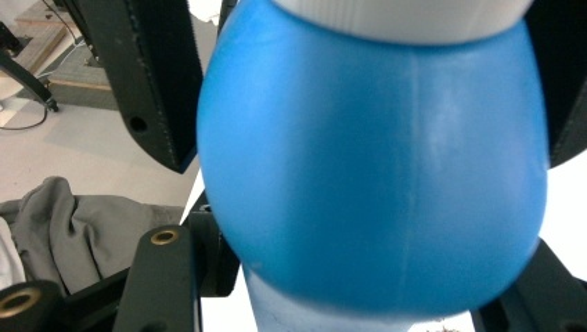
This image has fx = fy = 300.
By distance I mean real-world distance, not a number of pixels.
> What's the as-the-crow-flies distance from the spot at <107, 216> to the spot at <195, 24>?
Around 160.5 cm.
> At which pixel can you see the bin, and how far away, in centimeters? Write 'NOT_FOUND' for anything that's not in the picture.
NOT_FOUND
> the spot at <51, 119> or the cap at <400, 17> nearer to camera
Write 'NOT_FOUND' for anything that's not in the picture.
The cap at <400, 17> is nearer the lens.
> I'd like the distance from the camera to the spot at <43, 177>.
Depth: 112.4 cm.
